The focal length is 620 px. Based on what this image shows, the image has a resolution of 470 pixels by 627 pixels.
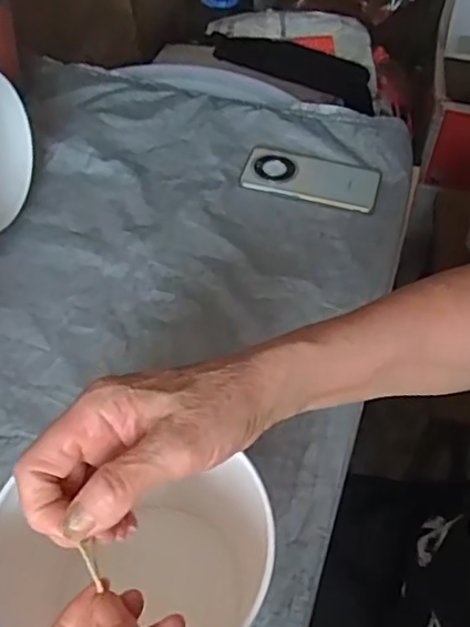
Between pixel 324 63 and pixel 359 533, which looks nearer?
pixel 359 533

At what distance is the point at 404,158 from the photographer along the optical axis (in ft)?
2.499

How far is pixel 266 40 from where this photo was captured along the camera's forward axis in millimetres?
1204

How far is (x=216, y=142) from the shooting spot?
30.55 inches

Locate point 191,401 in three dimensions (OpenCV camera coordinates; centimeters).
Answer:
(-2.0, 4.2, 30.3)

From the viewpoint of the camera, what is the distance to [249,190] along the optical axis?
73.5 cm

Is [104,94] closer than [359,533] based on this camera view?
No

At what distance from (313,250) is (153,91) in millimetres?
345

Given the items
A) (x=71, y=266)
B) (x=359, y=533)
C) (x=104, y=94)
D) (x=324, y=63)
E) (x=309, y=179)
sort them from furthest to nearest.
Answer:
1. (x=324, y=63)
2. (x=104, y=94)
3. (x=309, y=179)
4. (x=71, y=266)
5. (x=359, y=533)

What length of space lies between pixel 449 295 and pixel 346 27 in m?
1.003

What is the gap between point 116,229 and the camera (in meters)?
0.689

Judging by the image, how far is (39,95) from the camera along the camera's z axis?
816 mm

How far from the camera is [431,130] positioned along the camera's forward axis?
1.231 m

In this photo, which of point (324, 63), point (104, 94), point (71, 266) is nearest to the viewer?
point (71, 266)

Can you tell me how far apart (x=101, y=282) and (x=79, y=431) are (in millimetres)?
360

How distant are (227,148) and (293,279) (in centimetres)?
21.9

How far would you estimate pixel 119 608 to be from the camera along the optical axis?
0.299m

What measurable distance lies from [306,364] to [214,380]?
53 mm

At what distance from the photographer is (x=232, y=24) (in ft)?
3.958

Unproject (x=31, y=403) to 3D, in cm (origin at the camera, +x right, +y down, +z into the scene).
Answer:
(-17.7, 7.9, 56.3)

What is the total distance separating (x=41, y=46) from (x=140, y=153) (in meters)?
0.561

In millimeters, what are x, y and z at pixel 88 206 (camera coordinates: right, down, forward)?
(-163, -120, 714)
